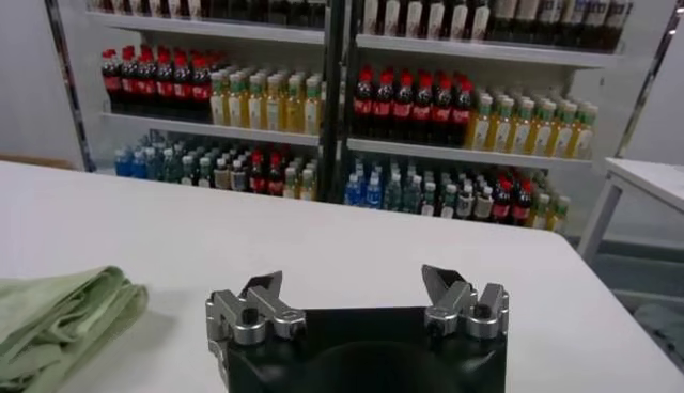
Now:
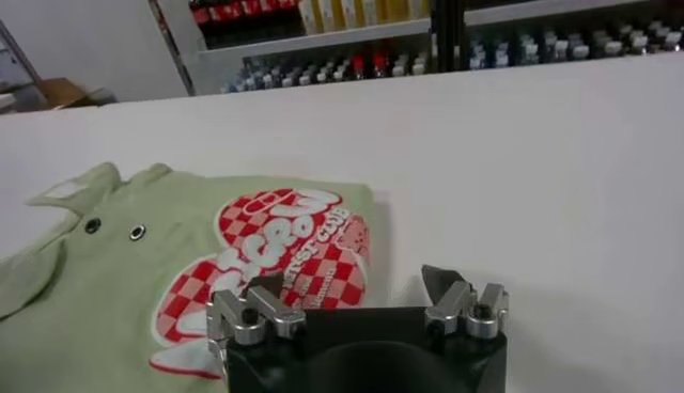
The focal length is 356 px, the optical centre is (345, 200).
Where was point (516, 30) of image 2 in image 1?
[390, 158]
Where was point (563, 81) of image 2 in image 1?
[371, 224]
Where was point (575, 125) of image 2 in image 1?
[362, 260]
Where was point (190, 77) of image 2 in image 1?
[85, 132]
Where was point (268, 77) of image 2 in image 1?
[170, 151]
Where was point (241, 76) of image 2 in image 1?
[141, 143]
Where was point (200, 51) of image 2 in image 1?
[103, 113]
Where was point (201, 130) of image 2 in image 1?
[71, 209]
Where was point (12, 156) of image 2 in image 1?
out of view
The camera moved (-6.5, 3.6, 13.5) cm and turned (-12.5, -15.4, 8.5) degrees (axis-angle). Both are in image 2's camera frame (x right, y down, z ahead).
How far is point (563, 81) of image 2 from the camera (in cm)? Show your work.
Same point in image 1: (371, 224)
Lens distortion: small
With the camera's turn undone = (371, 224) rotated by (12.5, 15.4, -8.5) degrees = (470, 133)
Shift in x = 470 - 563 = -93 px
Pixels from centre = 470 - 345 = 125 px
Depth = (focal length * move right - pixels from centre * move ahead) / shift = (356 * (-6.5) - 125 * 13.5) / (-93) = (-2314 - 1687.5) / (-93) = -4001.5 / (-93) = 43.0 cm
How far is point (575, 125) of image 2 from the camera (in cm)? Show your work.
Same point in image 1: (362, 260)
Lens distortion: small
With the camera's turn undone = (362, 260) rotated by (12.5, 15.4, -8.5) degrees = (464, 172)
Shift in x = 464 - 575 = -111 px
Pixels from centre = 464 - 345 = 119 px
Depth = (focal length * move right - pixels from centre * move ahead) / shift = (356 * (-6.5) - 119 * 13.5) / (-111) = (-2314 - 1606.5) / (-111) = -3920.5 / (-111) = 35.3 cm
